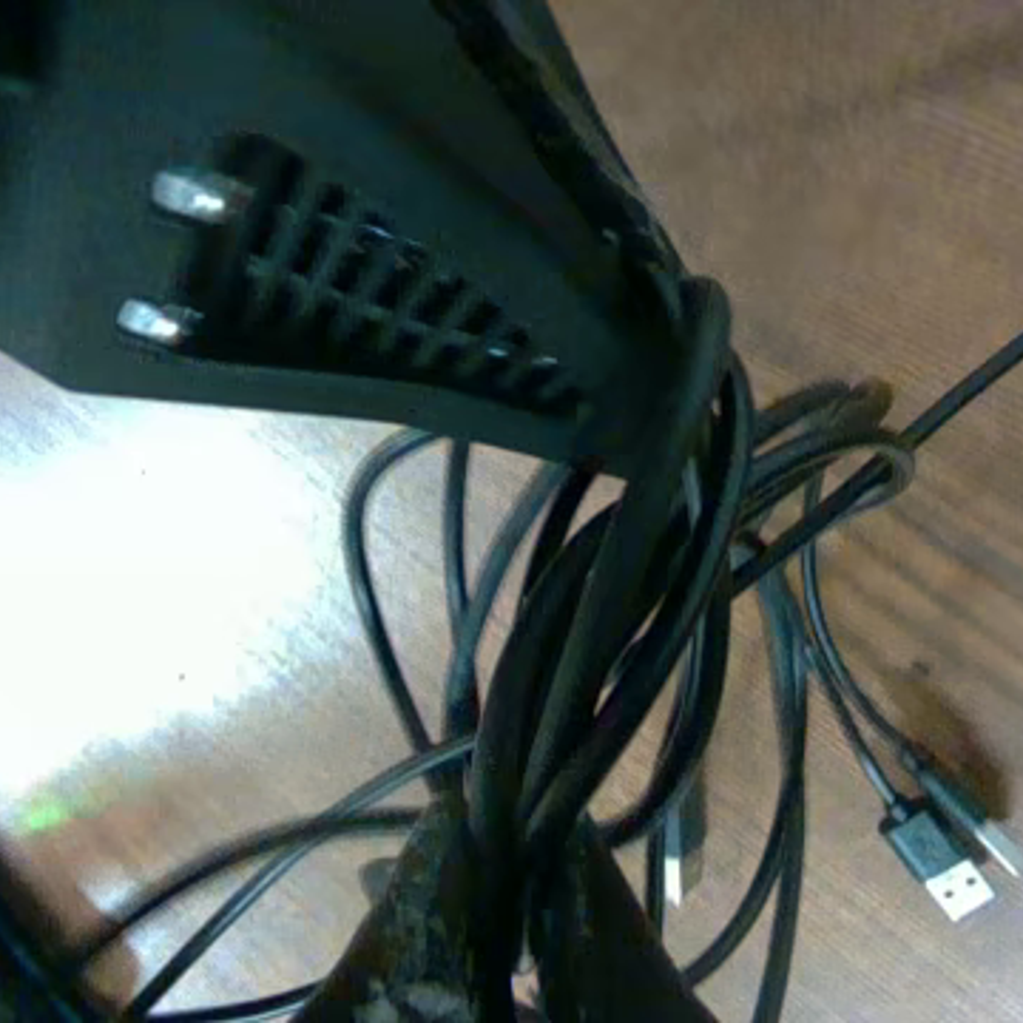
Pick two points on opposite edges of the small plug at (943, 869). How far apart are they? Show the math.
Actual span ≈ 3.0 cm
Edge pixels: (898, 805), (972, 909)
Span in pixels = √((972 - 898)² + (909 - 805)²) = 128 px
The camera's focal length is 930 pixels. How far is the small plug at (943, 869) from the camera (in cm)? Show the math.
Depth = focal length × actual span / span in pixels = 930 × 3.0 / 128 = 21.8 cm
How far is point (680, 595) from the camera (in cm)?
10.1
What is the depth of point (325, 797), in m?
0.32
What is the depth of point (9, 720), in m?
0.40
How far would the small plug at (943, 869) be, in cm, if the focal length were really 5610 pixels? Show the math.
Depth = focal length × actual span / span in pixels = 5610 × 3.0 / 128 = 131.5 cm
